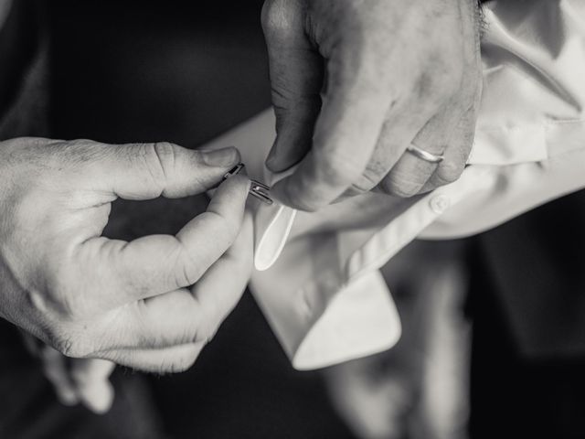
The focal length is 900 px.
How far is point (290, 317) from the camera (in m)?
0.472
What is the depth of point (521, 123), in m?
0.394
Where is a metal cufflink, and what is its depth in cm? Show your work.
Location: (253, 187)
Opposite edges: (231, 168), (273, 201)
Span in the image = √((273 − 231)² + (201 − 168)²) = 53 px
Actual span ≈ 2.4 cm
Depth = focal length × actual span ÷ span in the image = 900 × 2.4 ÷ 53 = 40.8 cm
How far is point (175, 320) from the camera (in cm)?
39.4
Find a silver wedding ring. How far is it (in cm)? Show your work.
Location: (424, 155)
Opposite edges: (406, 148), (441, 161)
Span in the image = √((441 − 406)² + (161 − 148)²) = 37 px
Actual span ≈ 1.5 cm
Depth = focal length × actual span ÷ span in the image = 900 × 1.5 ÷ 37 = 36.5 cm
